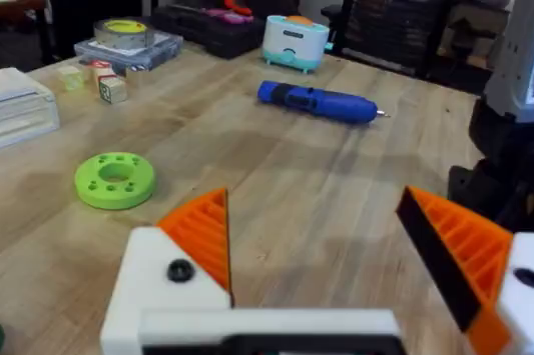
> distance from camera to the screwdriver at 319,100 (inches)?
Approximately 24.1 in.
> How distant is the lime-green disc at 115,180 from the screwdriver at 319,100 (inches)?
Approximately 14.3 in.
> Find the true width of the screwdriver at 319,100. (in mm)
Approximately 45 mm.
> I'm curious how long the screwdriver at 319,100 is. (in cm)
Approximately 20.8 cm.
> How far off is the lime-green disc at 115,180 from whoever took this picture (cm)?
Approximately 43.3 cm.
